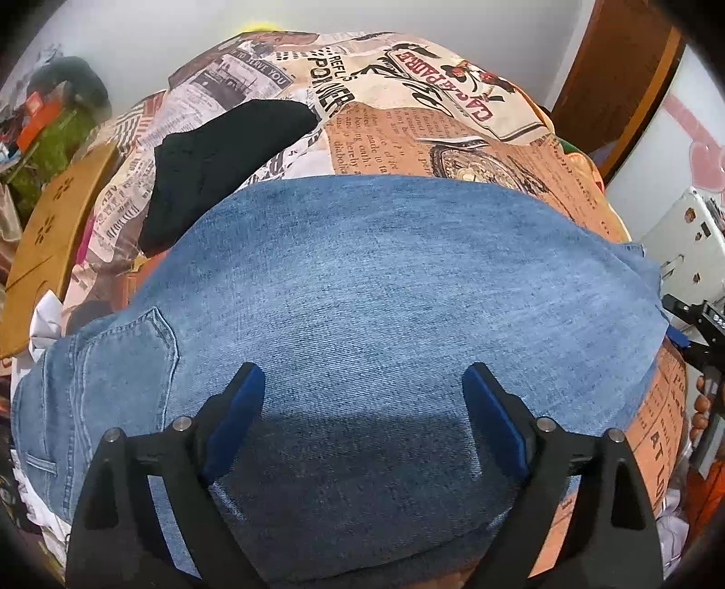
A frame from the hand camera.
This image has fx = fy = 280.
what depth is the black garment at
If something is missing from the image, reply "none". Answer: about 29.0 centimetres
